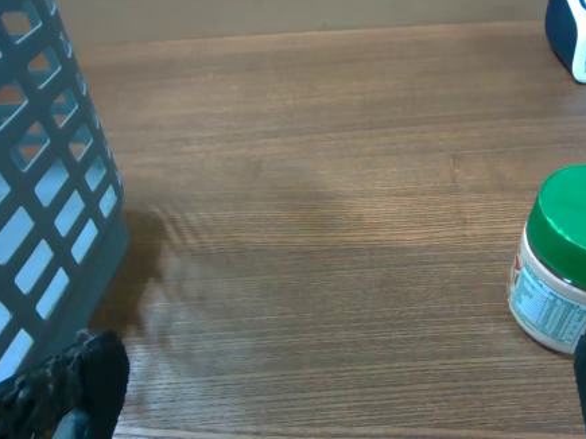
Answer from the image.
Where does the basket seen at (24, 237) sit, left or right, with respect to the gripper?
I'd say left.
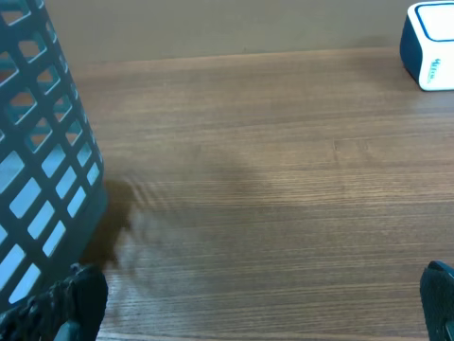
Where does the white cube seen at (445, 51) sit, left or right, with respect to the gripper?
I'd say right.
